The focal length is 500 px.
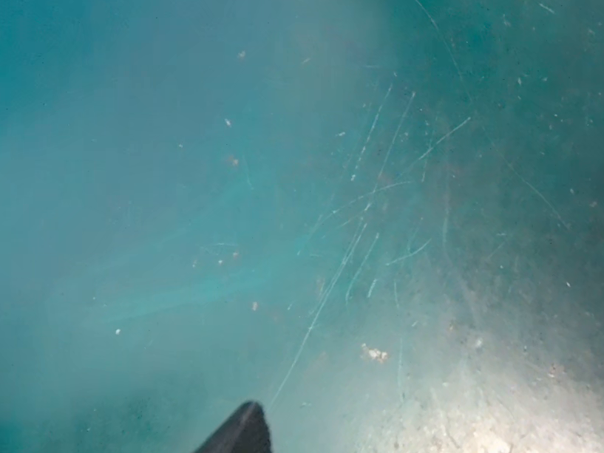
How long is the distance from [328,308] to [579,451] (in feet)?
0.403

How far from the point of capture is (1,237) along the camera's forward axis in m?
0.504

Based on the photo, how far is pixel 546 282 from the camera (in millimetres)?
172

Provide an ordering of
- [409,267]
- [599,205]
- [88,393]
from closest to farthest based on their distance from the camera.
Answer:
[599,205] < [409,267] < [88,393]

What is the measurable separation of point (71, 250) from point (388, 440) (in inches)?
11.26

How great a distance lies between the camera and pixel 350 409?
232 mm

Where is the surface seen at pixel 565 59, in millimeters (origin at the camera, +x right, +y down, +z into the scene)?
(103, -61, 172)

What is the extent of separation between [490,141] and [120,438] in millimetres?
266

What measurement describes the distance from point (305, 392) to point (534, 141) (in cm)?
15.0

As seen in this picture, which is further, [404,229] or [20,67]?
[20,67]

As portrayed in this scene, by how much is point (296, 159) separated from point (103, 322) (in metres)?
0.174

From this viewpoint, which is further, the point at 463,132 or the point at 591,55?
the point at 463,132

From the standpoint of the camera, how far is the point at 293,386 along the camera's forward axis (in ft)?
0.845

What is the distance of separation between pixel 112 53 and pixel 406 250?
315 millimetres

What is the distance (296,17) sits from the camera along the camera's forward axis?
0.952 feet

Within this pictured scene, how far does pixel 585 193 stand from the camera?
0.537ft

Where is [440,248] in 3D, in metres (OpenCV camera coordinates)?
(0.058, 0.009, 0.207)

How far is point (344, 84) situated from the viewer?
0.257 meters

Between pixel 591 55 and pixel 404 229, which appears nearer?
pixel 591 55

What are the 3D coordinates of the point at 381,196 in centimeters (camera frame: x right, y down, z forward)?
(3.7, -1.3, 23.2)

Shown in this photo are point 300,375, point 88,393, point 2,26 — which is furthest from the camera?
point 2,26

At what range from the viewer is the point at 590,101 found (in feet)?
0.538

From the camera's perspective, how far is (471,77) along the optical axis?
0.203 metres
